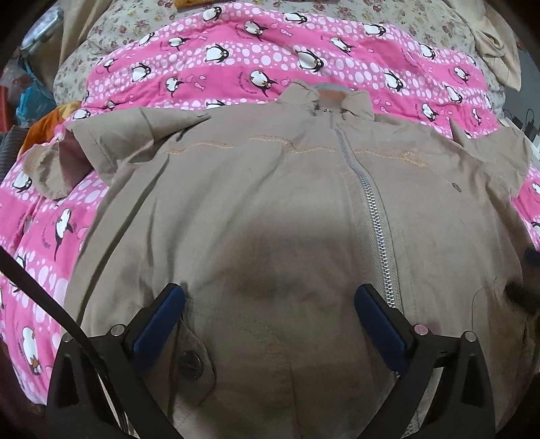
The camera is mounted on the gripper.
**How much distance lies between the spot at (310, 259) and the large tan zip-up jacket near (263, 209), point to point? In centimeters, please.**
4.4cm.

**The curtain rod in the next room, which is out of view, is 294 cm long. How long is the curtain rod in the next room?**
The curtain rod is 294 cm long.

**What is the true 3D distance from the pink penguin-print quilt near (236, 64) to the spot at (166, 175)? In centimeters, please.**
30.9cm.

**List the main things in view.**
zip-up garment, penguin-print fabric, gripper fingers, black cable

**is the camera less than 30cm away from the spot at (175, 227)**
Yes.

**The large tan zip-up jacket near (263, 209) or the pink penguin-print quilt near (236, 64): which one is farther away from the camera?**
The pink penguin-print quilt.

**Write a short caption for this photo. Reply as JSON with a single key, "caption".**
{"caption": "A zip-up garment spread out on patterned fabric in front of a gripper"}

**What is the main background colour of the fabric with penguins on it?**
The penguin fabric is mainly pink.

